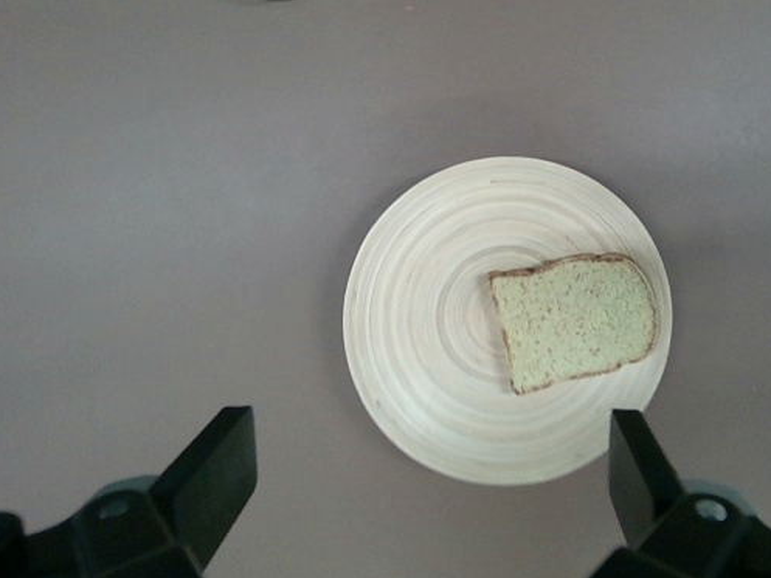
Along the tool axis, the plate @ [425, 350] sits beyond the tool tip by 396 millimetres.
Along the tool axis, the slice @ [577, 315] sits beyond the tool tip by 385 millimetres.
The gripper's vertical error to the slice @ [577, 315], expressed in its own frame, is 62 millimetres down.
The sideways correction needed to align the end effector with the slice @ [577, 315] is 108 millimetres right.
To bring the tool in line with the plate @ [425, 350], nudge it left.
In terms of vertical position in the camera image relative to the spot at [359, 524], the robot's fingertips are further up.
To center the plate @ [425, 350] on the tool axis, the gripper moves 32 millimetres left and 99 millimetres down.
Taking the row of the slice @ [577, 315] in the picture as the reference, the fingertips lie below it.
